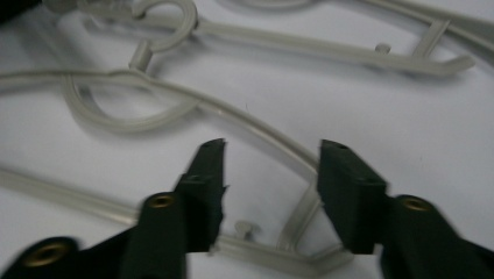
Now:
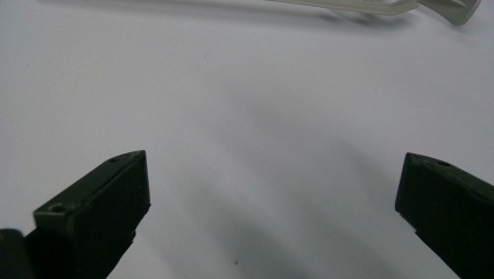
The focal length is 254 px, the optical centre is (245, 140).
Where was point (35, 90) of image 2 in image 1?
[86, 129]
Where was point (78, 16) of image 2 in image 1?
[124, 50]
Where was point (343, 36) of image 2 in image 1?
[388, 91]
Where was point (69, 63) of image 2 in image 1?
[116, 102]
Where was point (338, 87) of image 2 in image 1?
[380, 152]
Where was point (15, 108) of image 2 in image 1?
[69, 147]
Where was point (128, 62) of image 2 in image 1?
[171, 105]
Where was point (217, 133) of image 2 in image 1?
[256, 193]
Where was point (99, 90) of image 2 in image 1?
[144, 134]
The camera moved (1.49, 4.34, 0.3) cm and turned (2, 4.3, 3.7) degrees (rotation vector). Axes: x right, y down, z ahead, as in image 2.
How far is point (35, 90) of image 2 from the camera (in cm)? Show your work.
Same point in image 1: (86, 129)
Lens distortion: small
With the camera's turn undone = (86, 129) rotated by (-2, -4.3, -3.7) degrees = (58, 149)
Shift in y = 149 - 90 = 59 px
Pixels from centre = 149 - 140 = 9 px
Depth = (focal length · move down - pixels from centre · move ahead) / shift = (254 · 4.34 - 9 · 0.3) / 59 = (1102.36 - 2.7) / 59 = 1099.66 / 59 = 18.6 cm
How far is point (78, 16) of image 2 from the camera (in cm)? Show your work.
Same point in image 1: (124, 50)
Lens distortion: small
With the camera's turn undone = (124, 50) rotated by (-2, -4.3, -3.7) degrees = (96, 65)
Shift in y = 65 - 16 = 49 px
Pixels from centre = 65 - 140 = -75 px
Depth = (focal length · move down - pixels from centre · move ahead) / shift = (254 · 4.34 - (-75) · 0.3) / 49 = (1102.36 - (-22.5)) / 49 = 1124.86 / 49 = 23.0 cm
